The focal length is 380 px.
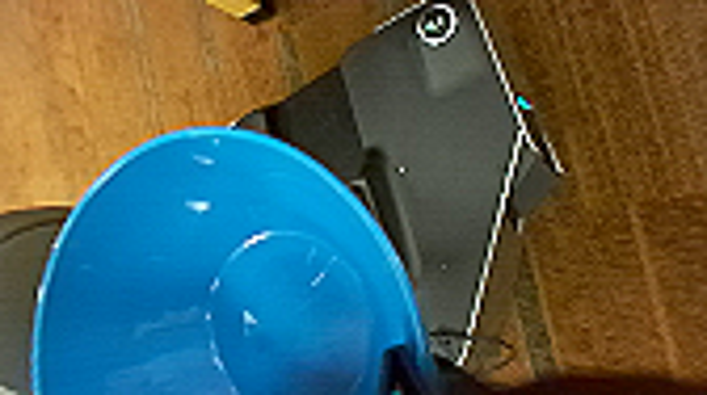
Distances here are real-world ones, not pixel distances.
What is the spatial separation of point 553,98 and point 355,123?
0.389m

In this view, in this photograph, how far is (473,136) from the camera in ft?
1.676

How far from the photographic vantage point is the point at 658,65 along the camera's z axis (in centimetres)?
64.3

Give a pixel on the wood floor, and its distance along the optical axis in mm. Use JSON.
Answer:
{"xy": [107, 86], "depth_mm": 1457}

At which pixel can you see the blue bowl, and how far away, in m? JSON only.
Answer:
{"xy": [225, 279], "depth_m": 0.199}

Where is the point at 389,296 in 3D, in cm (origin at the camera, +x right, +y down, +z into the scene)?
(1.3, 3.6, 13.8)

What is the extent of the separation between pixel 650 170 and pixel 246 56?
0.996 m

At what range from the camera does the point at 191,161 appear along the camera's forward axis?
0.151m

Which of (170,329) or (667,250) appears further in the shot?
(667,250)

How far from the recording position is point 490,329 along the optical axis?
0.580 m

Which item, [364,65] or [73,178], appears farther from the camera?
[73,178]

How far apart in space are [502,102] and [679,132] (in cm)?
38.3

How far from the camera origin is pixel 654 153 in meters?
0.656

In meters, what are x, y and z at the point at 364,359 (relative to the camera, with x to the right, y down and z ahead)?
(0.005, 0.072, 0.168)

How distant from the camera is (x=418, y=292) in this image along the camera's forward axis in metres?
0.548

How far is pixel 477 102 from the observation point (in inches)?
20.11

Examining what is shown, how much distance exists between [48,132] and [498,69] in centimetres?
199.9

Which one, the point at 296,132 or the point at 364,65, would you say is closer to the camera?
the point at 364,65

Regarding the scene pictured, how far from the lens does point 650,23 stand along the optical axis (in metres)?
0.644
